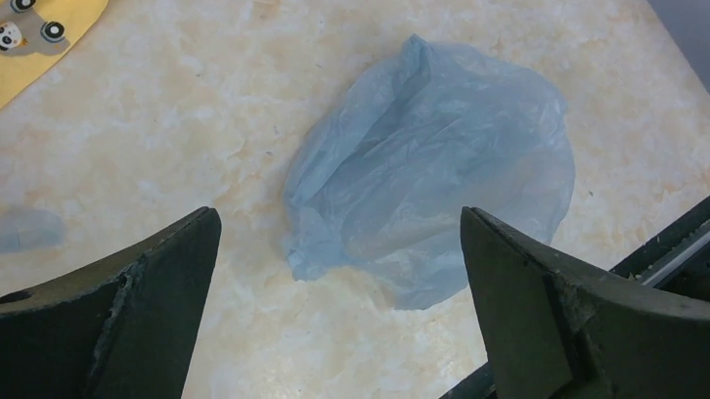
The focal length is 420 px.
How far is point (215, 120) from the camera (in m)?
0.429
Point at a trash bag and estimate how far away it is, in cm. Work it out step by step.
Position in the image: (442, 139)
Endpoints: (307, 140), (563, 215)
Apparent span = √((563 - 307)² + (215 - 140)²) = 267 px
True span ≈ 26.2 cm
Distance from the camera = focal length · true span / apparent span = 420 · 26.2 / 267 = 41.2 cm
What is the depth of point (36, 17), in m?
0.408
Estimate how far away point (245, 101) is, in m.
0.442
